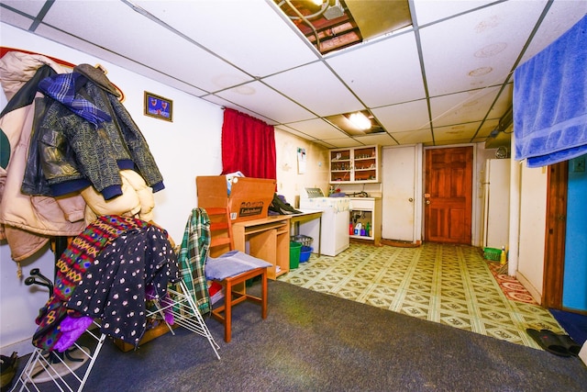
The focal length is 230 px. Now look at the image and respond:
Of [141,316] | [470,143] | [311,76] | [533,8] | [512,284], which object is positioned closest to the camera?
[141,316]

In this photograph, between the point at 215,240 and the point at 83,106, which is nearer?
the point at 83,106

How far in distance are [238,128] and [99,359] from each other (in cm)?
246

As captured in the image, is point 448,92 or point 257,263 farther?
point 448,92

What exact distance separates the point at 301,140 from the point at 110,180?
3.45m

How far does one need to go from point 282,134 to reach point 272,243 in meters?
1.90

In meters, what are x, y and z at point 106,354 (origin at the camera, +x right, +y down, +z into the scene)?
(-1.25, 1.06, 1.56)

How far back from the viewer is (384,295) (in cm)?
248

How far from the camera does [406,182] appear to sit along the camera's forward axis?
5.05 metres

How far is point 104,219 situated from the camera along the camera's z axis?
128 centimetres

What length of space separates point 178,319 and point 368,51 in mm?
2529

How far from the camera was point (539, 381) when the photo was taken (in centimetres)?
135

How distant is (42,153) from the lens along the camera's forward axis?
1.20 m

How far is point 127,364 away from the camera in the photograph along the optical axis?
1478mm

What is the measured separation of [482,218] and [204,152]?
521cm

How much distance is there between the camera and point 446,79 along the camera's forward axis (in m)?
2.05

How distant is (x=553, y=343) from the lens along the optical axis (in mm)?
1641

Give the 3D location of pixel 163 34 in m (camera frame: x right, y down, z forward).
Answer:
(-0.84, -1.05, 1.52)

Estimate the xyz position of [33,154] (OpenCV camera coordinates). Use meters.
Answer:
(-1.41, -0.22, 1.27)

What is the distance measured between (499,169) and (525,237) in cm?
157

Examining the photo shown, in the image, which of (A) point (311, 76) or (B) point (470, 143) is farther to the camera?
(B) point (470, 143)

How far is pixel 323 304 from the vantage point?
2266mm

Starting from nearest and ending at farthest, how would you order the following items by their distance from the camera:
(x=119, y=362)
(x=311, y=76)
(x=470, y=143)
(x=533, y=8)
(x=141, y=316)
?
(x=141, y=316) < (x=533, y=8) < (x=119, y=362) < (x=311, y=76) < (x=470, y=143)
